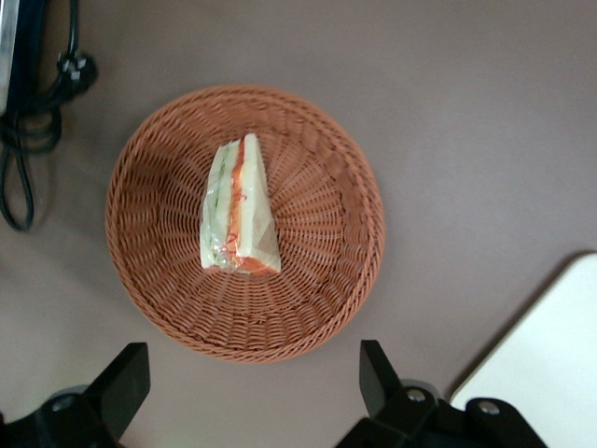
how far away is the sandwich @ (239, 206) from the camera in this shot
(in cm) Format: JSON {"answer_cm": 32.2}
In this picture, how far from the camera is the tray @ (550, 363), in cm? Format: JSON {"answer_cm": 42.3}
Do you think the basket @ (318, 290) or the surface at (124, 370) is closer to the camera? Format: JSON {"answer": "surface at (124, 370)"}
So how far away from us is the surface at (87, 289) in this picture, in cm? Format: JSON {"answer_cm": 46.4}
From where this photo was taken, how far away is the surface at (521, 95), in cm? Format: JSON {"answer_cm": 37.4}
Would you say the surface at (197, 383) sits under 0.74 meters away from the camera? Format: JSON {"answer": true}
